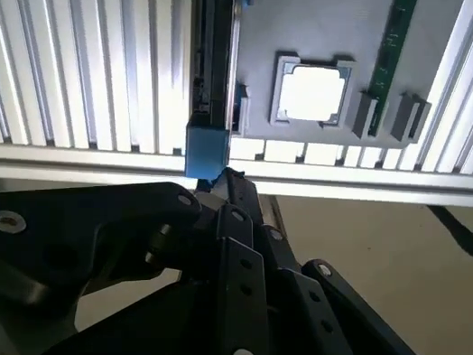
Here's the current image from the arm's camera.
Looking at the green memory stick at pixel (395, 35) and the disk at pixel (209, 72), the one further back is the green memory stick.
Edge to edge, the blue bracket at pixel (206, 155) spans 2.1cm.
